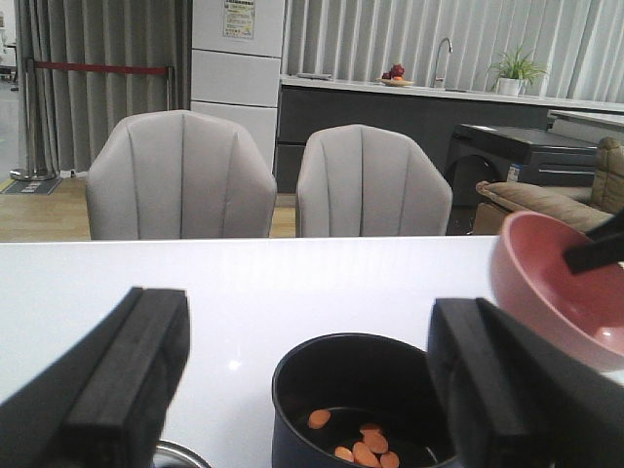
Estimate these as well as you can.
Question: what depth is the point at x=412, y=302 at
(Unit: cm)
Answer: 74.5 cm.

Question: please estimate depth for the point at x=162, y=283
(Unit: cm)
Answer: 72.7 cm.

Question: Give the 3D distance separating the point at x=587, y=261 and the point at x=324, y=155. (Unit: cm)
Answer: 102.4 cm.

